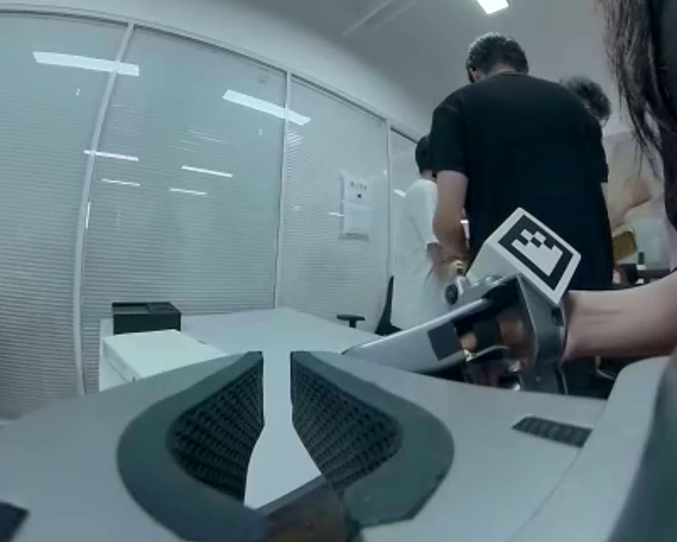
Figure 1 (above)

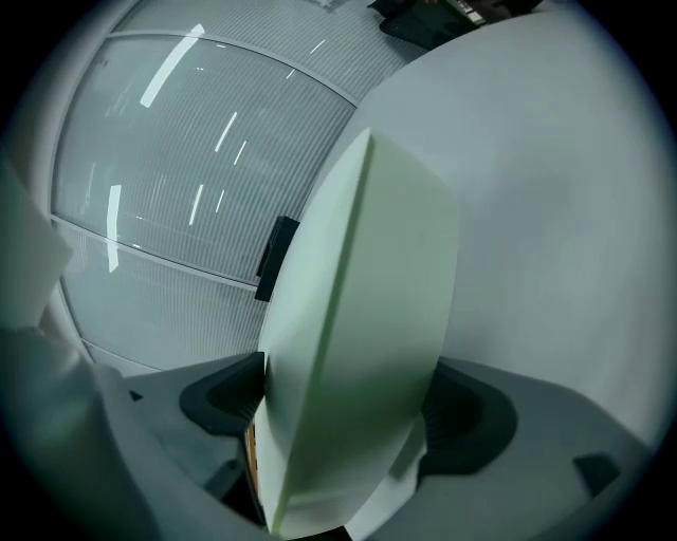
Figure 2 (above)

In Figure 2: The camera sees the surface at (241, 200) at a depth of 58.2 centimetres.
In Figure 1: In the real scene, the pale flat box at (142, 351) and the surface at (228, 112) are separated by 128.4 centimetres, point to point.
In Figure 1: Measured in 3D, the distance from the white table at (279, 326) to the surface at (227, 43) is 164.0 centimetres.
